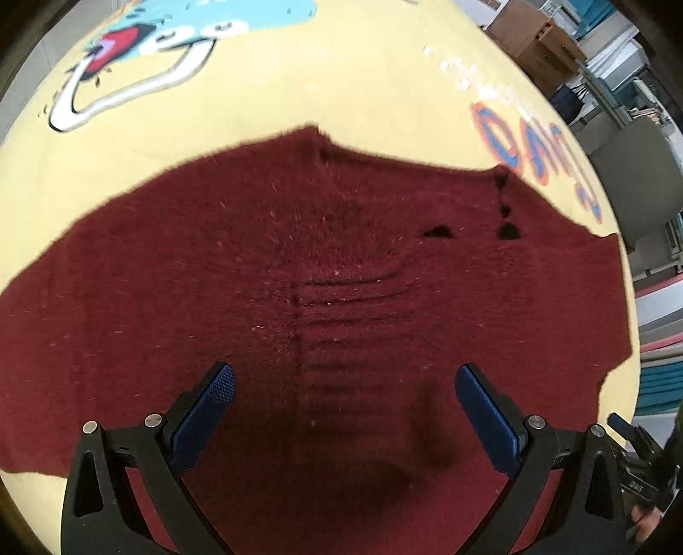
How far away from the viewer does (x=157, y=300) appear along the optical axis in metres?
0.104

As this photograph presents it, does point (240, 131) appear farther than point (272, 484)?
Yes

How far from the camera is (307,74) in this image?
6.80 inches

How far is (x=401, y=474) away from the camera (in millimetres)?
116

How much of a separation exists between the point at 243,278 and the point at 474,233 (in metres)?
0.143

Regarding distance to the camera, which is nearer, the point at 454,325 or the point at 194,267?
the point at 194,267

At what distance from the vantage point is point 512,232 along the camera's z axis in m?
0.167

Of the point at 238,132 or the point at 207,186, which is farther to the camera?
the point at 238,132

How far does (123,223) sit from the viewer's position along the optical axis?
0.333ft

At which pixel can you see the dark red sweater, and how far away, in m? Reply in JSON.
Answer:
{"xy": [213, 307], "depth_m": 0.112}

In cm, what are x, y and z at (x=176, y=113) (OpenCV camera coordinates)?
(-12.8, -13.3, 13.8)

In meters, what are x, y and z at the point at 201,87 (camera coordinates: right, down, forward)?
(-0.120, -0.168, 0.148)

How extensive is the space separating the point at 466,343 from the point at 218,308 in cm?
13.6

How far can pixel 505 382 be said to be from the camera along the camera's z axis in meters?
0.143

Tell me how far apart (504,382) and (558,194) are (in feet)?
0.794

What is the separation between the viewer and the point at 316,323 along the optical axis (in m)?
0.123

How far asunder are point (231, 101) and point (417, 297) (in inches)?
7.61

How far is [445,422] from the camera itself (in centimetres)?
12.8
